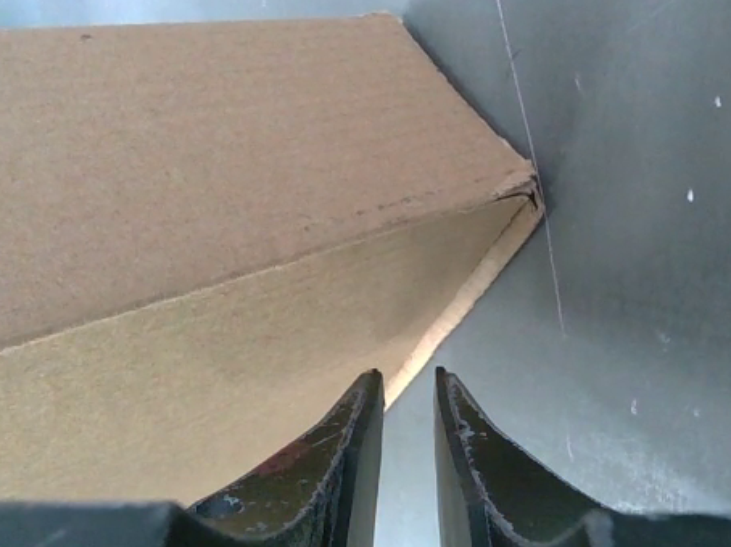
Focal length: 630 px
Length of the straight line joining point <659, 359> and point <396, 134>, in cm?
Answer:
Approximately 7.0 cm.
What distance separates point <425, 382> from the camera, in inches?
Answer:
I'd estimate 7.5 in.
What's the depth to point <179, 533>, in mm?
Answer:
Estimated at 33 mm.
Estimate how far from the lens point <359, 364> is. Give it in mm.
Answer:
It's 157 mm away.
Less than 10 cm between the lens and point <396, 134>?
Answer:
no
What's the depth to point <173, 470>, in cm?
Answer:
It's roughly 14.3 cm from the lens.
